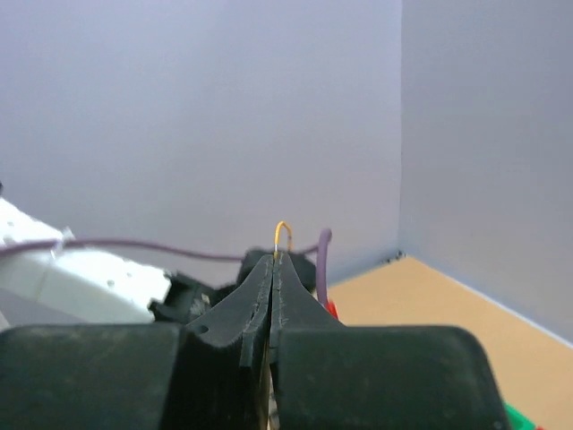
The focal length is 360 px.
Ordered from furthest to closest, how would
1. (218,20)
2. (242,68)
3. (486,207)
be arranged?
(486,207) → (242,68) → (218,20)

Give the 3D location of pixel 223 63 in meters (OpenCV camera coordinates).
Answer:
(-0.115, -0.275, 0.626)

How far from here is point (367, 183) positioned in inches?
33.88

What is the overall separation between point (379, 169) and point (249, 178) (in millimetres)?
336

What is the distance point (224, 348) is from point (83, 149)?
0.63 metres

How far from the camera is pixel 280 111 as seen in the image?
0.70m

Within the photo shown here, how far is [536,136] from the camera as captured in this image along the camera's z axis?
1.906 ft

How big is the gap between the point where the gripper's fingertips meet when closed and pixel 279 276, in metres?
0.03

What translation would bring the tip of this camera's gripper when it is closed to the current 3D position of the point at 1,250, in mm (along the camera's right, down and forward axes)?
(-220, 7, 126)

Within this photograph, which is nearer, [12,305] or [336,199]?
[12,305]

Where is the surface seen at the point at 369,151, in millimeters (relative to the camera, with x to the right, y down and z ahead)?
(191, -155, 833)

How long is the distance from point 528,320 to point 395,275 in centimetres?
28.0

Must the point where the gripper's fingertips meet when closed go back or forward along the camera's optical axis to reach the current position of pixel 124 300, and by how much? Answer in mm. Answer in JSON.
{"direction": "forward", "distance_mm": 149}

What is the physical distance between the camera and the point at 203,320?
0.08 m

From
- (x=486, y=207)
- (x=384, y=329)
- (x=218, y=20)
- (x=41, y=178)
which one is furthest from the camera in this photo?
(x=486, y=207)

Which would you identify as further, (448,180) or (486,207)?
(448,180)

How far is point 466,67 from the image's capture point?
0.66 m

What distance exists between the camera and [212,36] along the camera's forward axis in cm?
60.4

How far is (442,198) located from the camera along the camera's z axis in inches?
31.38

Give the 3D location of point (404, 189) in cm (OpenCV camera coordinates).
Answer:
(29.7, -7.2, 90.4)

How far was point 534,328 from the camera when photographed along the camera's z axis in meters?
0.66

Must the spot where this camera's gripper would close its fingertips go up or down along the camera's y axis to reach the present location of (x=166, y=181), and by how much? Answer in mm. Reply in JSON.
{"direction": "up", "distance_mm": 86}

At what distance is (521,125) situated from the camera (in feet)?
1.96

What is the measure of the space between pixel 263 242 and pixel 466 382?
2.470ft

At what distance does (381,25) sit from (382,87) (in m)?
0.12

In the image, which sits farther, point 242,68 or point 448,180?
point 448,180

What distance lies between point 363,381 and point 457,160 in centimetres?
79.7
